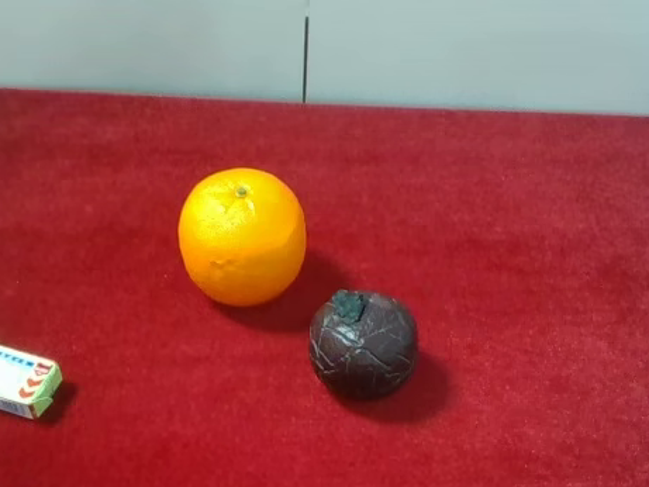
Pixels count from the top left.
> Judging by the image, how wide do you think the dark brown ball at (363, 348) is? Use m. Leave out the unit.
0.056
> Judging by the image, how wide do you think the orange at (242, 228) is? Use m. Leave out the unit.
0.070
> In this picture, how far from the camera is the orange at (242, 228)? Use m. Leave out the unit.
0.462
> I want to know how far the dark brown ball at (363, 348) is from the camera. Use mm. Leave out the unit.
435
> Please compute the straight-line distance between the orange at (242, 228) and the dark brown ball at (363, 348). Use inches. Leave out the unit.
3.7
